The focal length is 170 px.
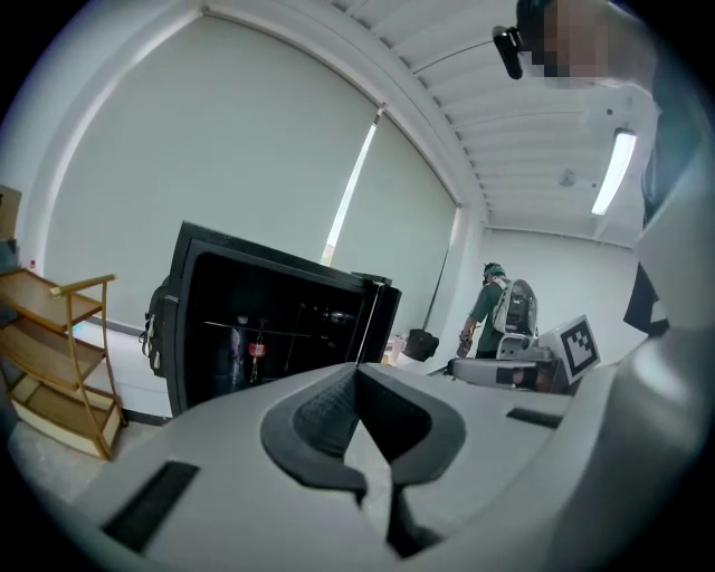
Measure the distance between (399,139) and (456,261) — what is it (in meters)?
1.734

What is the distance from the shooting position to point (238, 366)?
0.457m

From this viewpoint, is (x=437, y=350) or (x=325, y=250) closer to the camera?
(x=325, y=250)

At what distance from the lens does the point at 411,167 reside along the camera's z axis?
1.471 m

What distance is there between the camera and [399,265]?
63.15 inches

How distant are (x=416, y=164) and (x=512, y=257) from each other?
8.086 ft

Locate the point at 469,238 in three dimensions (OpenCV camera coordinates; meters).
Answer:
(1.725, -0.671, 2.230)

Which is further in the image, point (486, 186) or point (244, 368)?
point (486, 186)

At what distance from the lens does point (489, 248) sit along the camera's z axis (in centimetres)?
268.1

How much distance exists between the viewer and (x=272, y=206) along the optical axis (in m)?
0.832

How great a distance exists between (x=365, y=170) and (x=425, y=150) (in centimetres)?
95.0

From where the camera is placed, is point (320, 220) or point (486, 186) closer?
point (320, 220)

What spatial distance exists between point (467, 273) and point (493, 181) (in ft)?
4.816

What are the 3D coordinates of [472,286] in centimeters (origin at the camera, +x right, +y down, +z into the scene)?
(205.7, 7.1, 264.5)

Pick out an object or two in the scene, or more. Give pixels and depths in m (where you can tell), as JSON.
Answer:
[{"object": "red label", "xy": [257, 351], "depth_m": 0.475}, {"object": "person", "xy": [487, 318]}]

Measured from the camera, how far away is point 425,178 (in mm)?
1640

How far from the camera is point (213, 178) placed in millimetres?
604

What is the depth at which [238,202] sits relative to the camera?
718 millimetres
